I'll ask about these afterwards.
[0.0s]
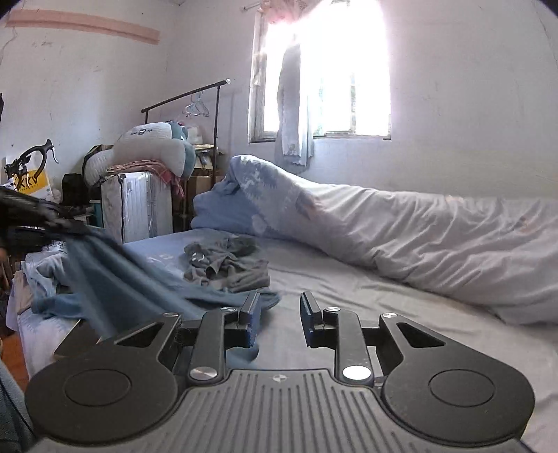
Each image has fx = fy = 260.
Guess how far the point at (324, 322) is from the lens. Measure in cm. 9.5 centimeters
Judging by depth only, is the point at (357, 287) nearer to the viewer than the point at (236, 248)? yes
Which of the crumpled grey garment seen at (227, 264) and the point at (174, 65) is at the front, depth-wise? the crumpled grey garment seen at (227, 264)
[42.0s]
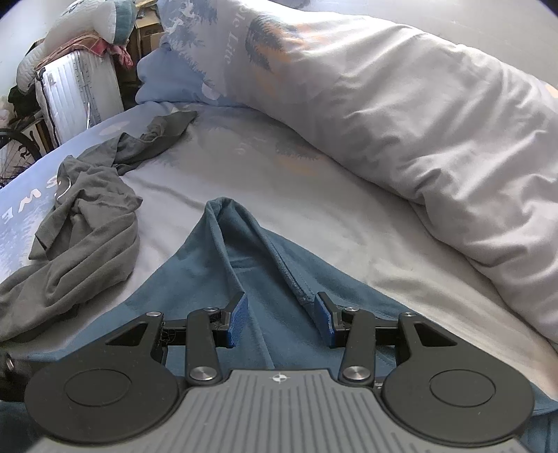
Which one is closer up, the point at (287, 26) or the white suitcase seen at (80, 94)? the point at (287, 26)
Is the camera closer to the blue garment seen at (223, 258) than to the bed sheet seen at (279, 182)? yes
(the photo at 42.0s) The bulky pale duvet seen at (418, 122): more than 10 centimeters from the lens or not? yes
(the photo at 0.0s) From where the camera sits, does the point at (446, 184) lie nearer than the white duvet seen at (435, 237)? no
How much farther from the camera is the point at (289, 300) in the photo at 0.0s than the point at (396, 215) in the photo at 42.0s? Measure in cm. 27.0 centimeters
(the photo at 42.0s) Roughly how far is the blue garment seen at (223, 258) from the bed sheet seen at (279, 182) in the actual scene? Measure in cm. 15.7 centimeters
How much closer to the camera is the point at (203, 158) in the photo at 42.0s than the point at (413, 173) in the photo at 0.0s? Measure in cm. 79.2 centimeters
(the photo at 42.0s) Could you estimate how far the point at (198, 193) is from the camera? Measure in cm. 32.4 centimeters
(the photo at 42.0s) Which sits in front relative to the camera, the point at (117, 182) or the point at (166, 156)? the point at (117, 182)
